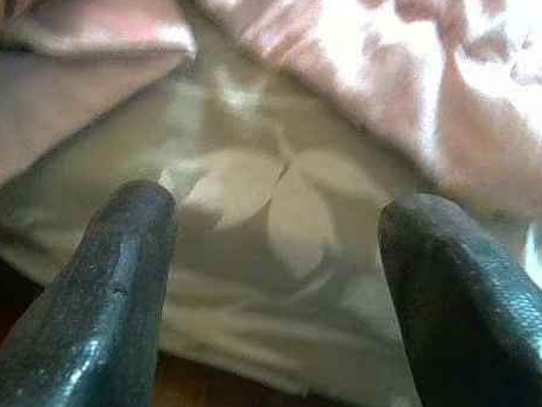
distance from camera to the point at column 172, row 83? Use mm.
196 mm, roughly.

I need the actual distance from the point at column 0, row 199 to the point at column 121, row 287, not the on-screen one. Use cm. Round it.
Best guess: 19 cm.

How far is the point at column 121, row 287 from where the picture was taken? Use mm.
Maybe 62 mm.

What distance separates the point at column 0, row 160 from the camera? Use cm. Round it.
19 cm or so.

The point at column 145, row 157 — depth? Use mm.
Its depth is about 199 mm.

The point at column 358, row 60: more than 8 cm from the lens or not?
Yes

